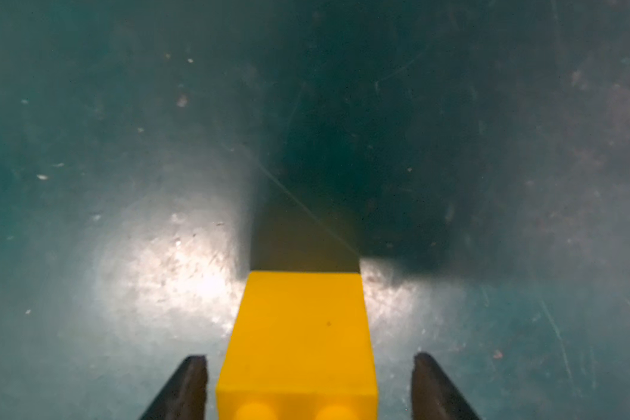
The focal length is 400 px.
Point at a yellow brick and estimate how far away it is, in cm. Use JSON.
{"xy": [301, 329], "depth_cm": 9.1}
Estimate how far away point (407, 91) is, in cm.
10.1
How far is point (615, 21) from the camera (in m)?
0.095
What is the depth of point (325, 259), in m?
0.113
